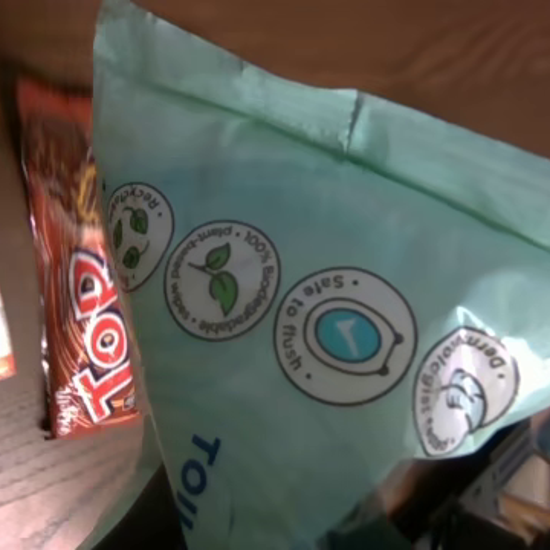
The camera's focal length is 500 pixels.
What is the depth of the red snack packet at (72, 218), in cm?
24.8
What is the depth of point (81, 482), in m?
0.274
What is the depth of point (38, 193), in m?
0.228
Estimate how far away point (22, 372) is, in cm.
24.9
